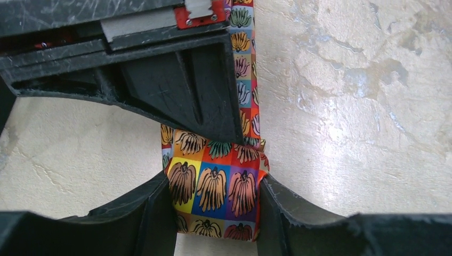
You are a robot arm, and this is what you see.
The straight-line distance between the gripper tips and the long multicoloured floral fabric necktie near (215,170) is 0.030 m.
